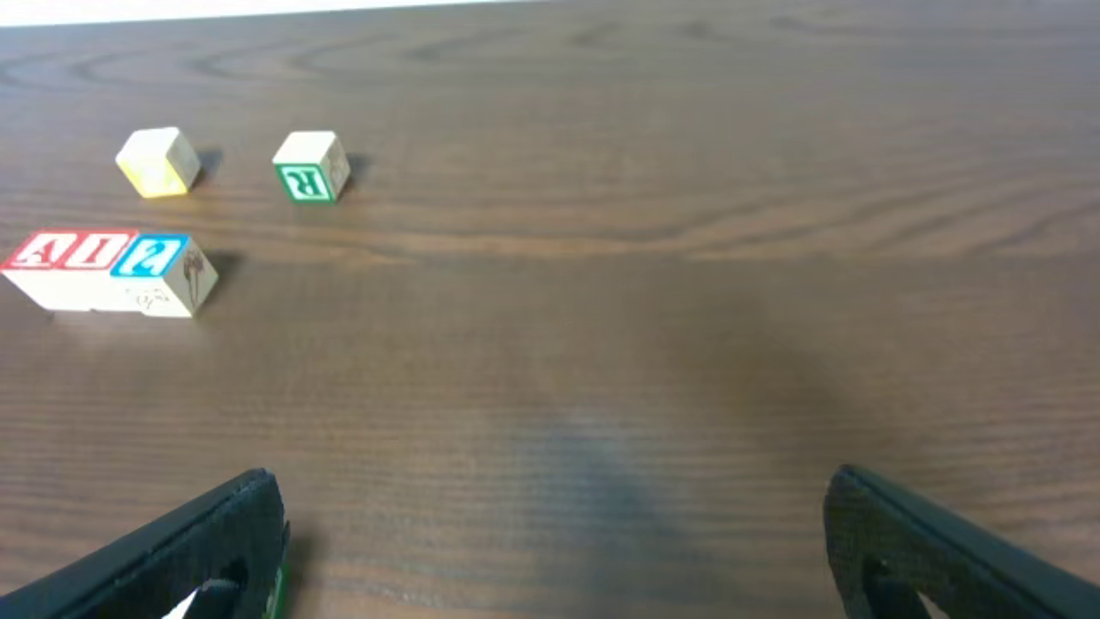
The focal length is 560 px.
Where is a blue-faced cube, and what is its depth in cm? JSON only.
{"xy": [162, 274], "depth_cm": 26.5}
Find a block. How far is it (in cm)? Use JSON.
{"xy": [158, 157], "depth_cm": 33.4}
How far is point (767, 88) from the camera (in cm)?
39.1
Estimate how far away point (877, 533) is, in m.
0.08
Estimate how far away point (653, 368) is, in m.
0.25
